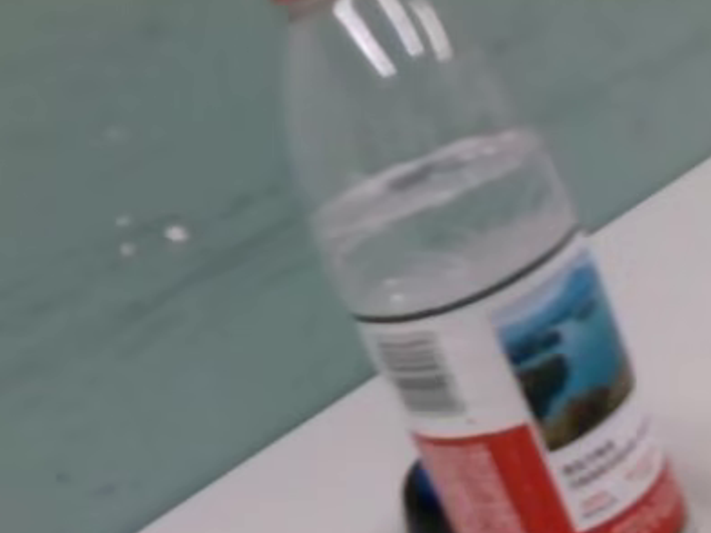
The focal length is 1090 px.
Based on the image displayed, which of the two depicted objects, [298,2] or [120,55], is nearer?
[298,2]

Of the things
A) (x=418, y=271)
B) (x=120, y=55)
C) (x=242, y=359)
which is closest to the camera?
(x=418, y=271)

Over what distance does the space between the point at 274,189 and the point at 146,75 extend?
0.088m

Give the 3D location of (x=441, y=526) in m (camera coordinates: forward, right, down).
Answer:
(0.383, 0.031, 0.092)

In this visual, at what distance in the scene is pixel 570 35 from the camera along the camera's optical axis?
665 mm

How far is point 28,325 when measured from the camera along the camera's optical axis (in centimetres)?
51.6

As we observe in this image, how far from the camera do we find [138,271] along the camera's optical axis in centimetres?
54.2

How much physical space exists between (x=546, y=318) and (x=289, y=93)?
87 mm

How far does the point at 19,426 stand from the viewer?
20.31 inches

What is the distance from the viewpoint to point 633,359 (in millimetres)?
511

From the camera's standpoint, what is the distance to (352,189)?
275 mm

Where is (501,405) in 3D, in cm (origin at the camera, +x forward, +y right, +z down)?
(27.5, 3.7, 3.5)

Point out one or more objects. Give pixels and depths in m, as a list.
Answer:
- bottle (488, 290): 0.268 m

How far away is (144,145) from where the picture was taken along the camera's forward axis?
1.775ft

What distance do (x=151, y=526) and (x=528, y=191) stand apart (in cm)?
34.8

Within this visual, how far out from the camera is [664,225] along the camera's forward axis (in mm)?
651

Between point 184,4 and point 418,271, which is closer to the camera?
point 418,271

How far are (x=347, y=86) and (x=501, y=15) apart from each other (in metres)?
0.391
